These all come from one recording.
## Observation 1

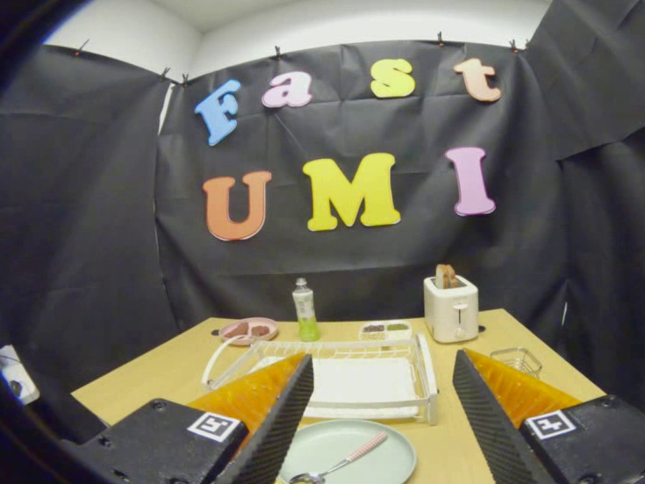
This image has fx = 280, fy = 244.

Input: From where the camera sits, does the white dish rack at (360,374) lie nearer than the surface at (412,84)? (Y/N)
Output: Y
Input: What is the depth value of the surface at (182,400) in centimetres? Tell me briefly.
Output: Depth: 45.2 cm.
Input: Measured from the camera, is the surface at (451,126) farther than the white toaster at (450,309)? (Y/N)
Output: Y
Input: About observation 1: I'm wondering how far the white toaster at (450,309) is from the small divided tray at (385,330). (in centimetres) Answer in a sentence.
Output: I'd say 22.5 cm.
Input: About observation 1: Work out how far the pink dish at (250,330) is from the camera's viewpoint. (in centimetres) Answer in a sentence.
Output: That's 86.9 cm.
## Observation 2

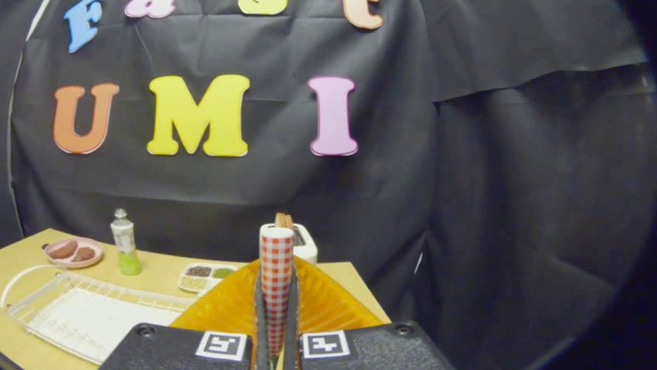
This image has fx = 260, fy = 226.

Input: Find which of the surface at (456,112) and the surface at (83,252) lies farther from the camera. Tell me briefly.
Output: Looks like the surface at (456,112).
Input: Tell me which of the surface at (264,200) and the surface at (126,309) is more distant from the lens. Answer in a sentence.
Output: The surface at (264,200) is deeper.
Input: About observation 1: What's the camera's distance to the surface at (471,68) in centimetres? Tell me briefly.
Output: About 89.6 cm from the camera.
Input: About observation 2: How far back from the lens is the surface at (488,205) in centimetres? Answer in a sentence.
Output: It's 68.4 cm away.
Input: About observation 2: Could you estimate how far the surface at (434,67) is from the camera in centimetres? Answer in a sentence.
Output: Its depth is about 90.7 cm.
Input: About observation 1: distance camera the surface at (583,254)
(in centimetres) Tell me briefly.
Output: 71.2 cm or so.
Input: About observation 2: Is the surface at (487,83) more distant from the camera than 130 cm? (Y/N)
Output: N
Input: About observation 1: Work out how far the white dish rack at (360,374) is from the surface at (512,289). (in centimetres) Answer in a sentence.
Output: My estimate is 77.3 cm.
